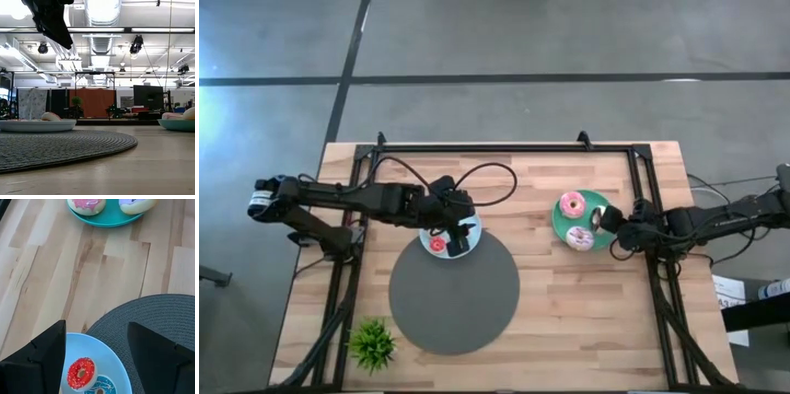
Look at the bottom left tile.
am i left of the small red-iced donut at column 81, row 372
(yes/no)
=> no
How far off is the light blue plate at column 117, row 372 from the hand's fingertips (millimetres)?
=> It measures 186 millimetres.
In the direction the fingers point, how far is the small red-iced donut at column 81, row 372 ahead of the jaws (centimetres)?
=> About 10.9 centimetres, forward only.
